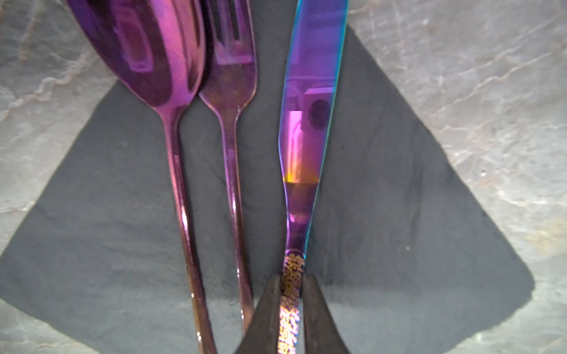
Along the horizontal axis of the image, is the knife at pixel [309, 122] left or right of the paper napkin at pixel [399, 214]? left
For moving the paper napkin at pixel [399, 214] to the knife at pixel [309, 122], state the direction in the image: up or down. up
